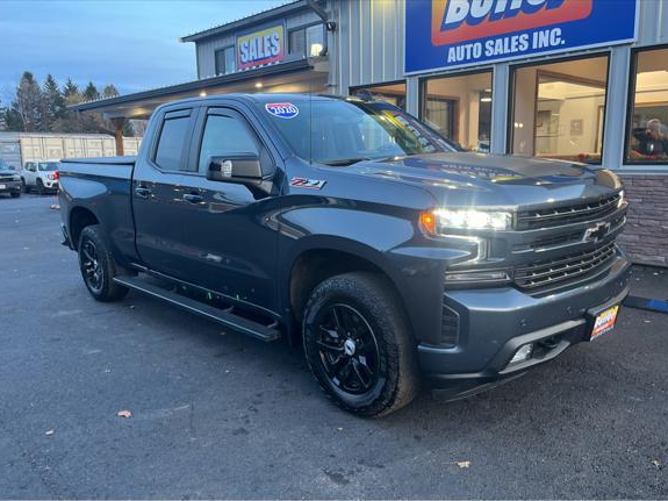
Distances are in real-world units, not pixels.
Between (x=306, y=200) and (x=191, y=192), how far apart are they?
53.0 inches

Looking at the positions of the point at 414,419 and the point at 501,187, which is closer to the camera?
the point at 501,187

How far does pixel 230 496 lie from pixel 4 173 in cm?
2599

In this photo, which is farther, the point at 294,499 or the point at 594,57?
the point at 594,57

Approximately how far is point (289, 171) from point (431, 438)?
1.88 meters

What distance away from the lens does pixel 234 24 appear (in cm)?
1763

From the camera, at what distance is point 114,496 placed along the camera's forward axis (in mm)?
2773

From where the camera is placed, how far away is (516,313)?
284 cm

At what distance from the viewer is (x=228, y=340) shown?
16.4ft

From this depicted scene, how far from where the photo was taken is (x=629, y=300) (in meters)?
5.92

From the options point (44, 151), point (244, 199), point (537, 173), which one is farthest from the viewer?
point (44, 151)

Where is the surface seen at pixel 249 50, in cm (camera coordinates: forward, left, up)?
(1761, 265, 624)

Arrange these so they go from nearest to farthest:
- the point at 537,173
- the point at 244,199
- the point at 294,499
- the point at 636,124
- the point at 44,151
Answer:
the point at 294,499 < the point at 537,173 < the point at 244,199 < the point at 636,124 < the point at 44,151

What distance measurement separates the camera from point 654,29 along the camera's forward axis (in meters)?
6.93

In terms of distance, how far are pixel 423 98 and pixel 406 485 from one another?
26.5ft

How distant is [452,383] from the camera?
3015 mm

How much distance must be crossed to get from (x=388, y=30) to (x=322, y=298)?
7833 millimetres

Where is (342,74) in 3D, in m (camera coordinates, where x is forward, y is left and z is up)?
(11.07, -0.16, 3.45)

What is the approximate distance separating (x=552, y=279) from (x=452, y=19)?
7.03 m

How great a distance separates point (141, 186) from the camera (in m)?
5.12

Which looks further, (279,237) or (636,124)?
(636,124)

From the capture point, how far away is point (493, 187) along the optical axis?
2.95 meters

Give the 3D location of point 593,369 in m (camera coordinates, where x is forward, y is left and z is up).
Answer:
(4.19, -1.93, -0.88)
